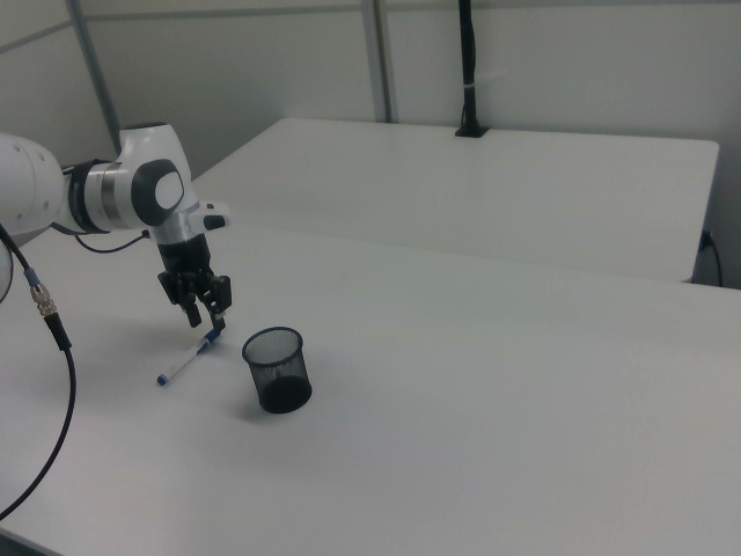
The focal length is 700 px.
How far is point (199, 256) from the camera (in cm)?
112.2
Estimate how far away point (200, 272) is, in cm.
113.1
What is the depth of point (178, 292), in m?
1.174
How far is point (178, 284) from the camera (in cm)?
115.9
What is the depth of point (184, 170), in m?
1.068
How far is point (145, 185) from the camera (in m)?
0.962
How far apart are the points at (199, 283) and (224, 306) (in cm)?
5.4
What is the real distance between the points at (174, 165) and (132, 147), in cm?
6.8
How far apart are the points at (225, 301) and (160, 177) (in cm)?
26.0
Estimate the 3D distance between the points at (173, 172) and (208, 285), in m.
0.220
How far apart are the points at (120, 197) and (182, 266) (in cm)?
18.7
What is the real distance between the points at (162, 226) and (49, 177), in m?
0.316
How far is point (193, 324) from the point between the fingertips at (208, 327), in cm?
2.8
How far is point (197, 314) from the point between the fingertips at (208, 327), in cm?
3.3
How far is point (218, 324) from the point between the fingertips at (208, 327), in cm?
3.6
